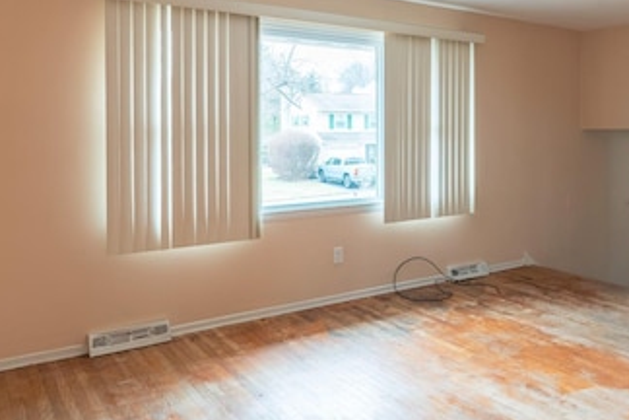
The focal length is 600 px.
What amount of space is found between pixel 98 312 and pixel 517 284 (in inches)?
125

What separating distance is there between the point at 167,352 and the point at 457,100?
2.97 m

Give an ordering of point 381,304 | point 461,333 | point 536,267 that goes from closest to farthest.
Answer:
point 461,333
point 381,304
point 536,267

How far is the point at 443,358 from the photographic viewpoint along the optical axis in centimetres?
349

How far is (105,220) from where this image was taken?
12.8ft

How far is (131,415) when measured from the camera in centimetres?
308

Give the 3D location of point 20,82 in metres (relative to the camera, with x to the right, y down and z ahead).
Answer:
(-1.59, -0.72, 3.64)

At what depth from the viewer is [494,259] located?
5.43 m

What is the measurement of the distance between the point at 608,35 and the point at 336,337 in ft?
13.2

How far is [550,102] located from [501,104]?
2.18ft

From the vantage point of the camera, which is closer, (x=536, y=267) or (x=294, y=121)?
(x=294, y=121)

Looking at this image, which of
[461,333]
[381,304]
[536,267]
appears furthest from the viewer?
[536,267]

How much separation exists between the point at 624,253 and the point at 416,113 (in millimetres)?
3215

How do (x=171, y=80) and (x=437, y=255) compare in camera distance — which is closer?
(x=171, y=80)

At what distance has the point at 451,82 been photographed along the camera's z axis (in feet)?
16.2

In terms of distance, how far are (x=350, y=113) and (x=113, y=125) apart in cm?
170

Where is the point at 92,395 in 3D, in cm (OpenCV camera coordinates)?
(-107, 92, 334)

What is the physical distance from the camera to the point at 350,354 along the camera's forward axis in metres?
3.65

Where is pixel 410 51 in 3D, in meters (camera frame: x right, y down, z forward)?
(0.79, -1.30, 4.74)

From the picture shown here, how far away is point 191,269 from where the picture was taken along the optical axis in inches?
165

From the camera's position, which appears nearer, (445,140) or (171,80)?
(171,80)

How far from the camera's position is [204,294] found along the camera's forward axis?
4255 millimetres

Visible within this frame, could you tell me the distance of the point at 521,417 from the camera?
8.92 ft
